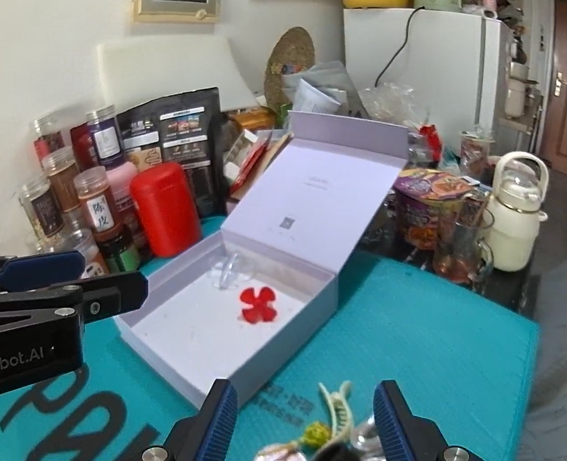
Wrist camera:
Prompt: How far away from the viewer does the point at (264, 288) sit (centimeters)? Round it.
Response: about 44 cm

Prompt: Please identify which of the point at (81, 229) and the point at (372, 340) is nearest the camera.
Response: the point at (372, 340)

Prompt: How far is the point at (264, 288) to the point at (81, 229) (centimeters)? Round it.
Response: about 34 cm

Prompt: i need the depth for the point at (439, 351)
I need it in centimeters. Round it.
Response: about 37 cm

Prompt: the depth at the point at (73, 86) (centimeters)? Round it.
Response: about 57 cm

